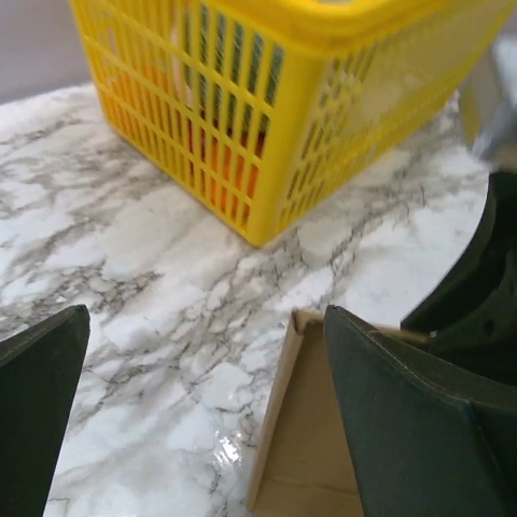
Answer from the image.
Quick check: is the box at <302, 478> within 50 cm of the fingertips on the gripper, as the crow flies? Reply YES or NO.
YES
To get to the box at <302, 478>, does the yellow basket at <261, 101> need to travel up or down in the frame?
down
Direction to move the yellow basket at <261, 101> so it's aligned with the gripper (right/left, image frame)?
left
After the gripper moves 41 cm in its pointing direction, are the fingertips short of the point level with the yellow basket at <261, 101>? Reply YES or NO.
NO
